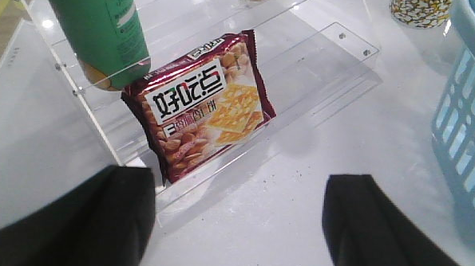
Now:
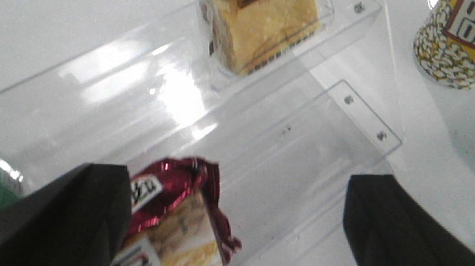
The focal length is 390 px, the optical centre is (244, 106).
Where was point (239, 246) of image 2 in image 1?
[274, 116]
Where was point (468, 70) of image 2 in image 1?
[424, 9]
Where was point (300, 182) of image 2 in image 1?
[313, 86]
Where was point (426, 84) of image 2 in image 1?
[401, 28]
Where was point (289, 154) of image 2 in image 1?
[305, 72]
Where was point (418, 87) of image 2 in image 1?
[395, 30]
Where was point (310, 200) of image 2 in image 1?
[321, 95]
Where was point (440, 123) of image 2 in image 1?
[412, 48]
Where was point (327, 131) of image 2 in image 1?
[330, 59]
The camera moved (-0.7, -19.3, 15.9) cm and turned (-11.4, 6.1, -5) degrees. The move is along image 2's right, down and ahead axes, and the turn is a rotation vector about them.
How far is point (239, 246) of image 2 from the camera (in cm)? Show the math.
Match in image 1: (274, 116)
Lens distortion: small
Corrected for the turn = (274, 116) rotated by (11.4, -6.1, 5) degrees = (235, 39)
Shift in y = 39 - 246 = -207 px
Pixels from centre = 39 - 106 = -67 px
Depth = (focal length * move down - pixels from centre * move ahead) / shift = (390 * (-19.3) - (-67) * 15.9) / (-207) = (-7527 - (-1065.3)) / (-207) = -6461.7 / (-207) = 31.2 cm
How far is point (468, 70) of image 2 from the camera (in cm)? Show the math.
Match in image 1: (424, 9)
Lens distortion: small
Corrected for the turn = (424, 9) rotated by (11.4, -6.1, 5) degrees = (397, -57)
Shift in y = -57 - 70 = -127 px
Pixels from centre = -57 - 106 = -163 px
Depth = (focal length * move down - pixels from centre * move ahead) / shift = (390 * (-19.3) - (-163) * 15.9) / (-127) = (-7527 - (-2591.7)) / (-127) = -4935.3 / (-127) = 38.9 cm
